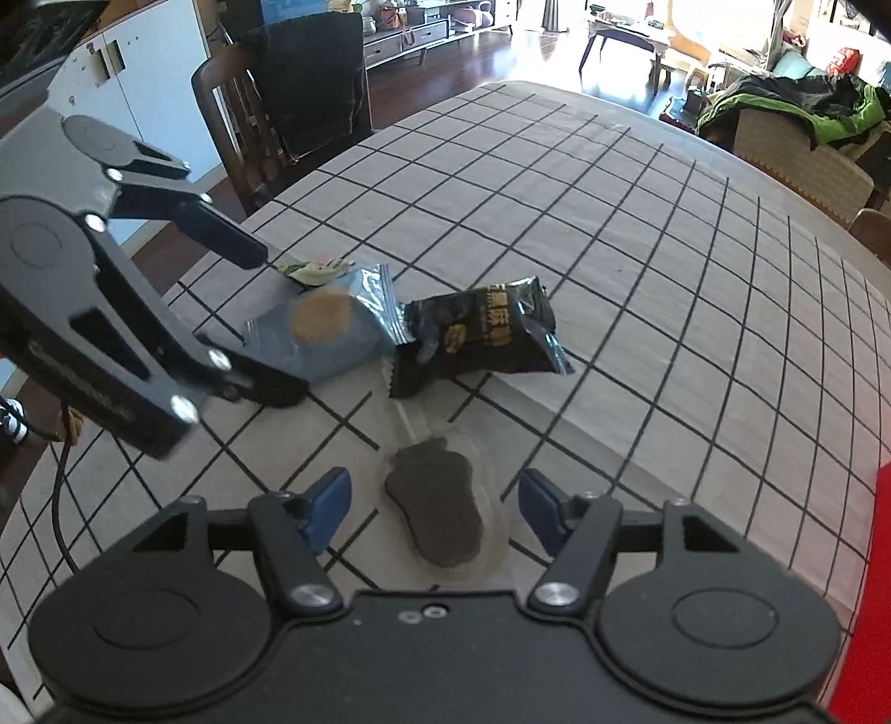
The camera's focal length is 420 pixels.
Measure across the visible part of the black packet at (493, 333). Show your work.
Actual size ~ 7.3 cm
Endpoints: (396, 348), (555, 324)
Apparent size = sqrt((555 - 396)**2 + (348 - 324)**2) = 161 px
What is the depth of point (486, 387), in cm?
19.6
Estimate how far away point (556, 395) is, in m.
0.193
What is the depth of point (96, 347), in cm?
7.2
